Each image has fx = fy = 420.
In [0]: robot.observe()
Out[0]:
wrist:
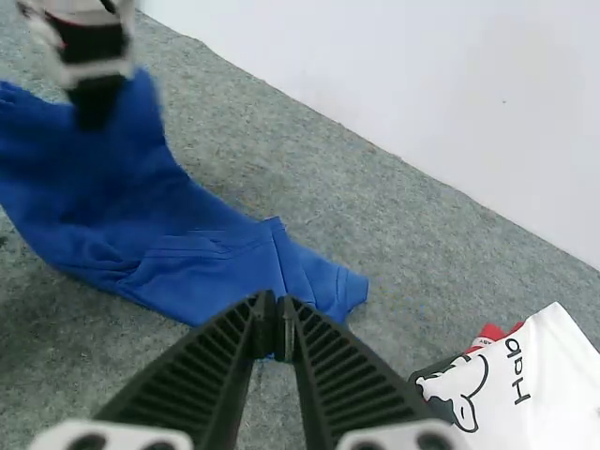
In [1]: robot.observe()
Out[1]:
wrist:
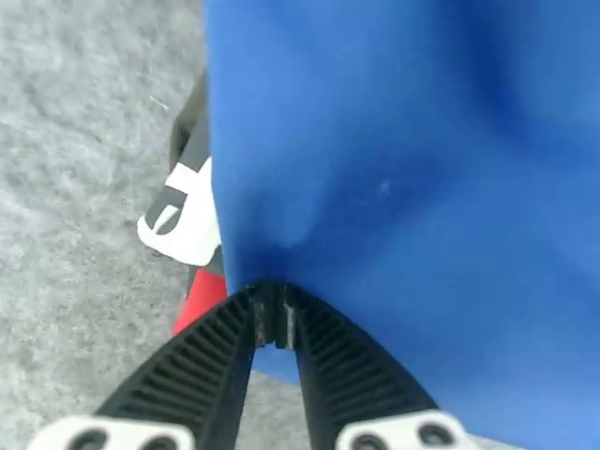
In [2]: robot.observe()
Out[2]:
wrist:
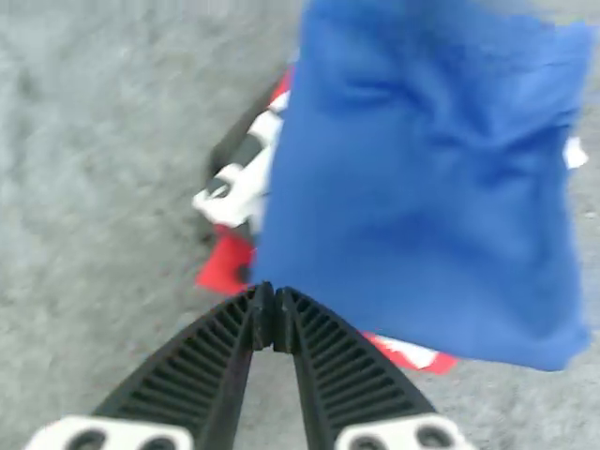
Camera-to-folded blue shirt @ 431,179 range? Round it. 20 cm
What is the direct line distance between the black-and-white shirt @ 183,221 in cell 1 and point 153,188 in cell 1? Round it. 4 cm
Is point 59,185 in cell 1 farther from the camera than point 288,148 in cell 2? No
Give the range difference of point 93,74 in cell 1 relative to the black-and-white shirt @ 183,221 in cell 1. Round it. 2 cm
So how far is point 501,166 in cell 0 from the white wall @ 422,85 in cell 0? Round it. 15 cm
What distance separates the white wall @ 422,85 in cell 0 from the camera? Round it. 52 cm
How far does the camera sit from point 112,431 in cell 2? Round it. 7 cm
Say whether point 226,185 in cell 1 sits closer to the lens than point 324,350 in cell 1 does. No
